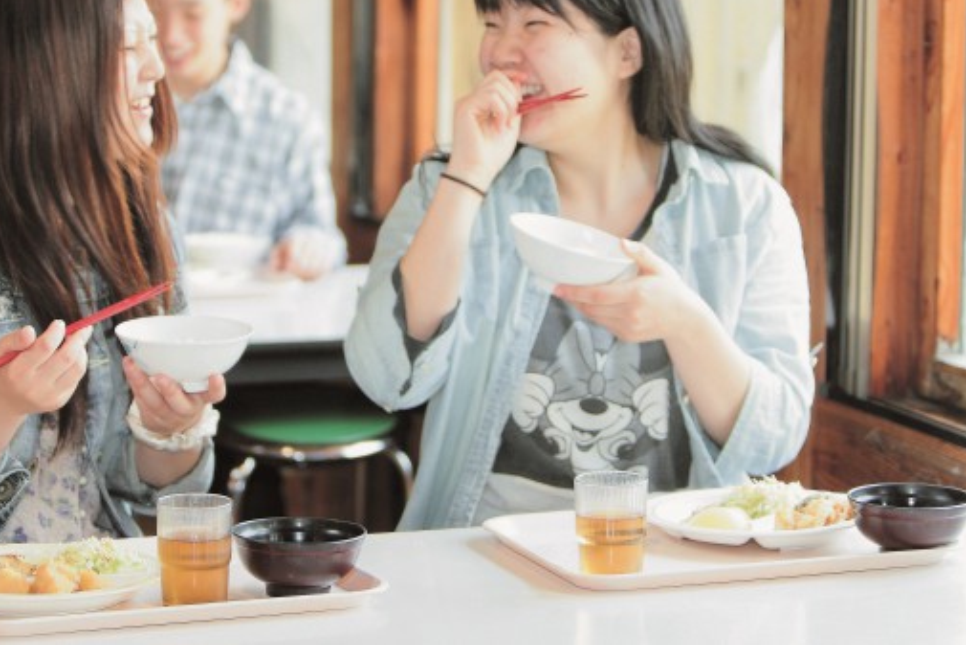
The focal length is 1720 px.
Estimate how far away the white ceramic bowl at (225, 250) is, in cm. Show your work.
Endpoints: (183, 250), (268, 250)
Physical span ~ 17.2 cm
Span in pixels = 268 - 183 = 85 px
Depth = focal length * physical span / span in pixels = 1720 * 17.2 / 85 = 348.0 cm
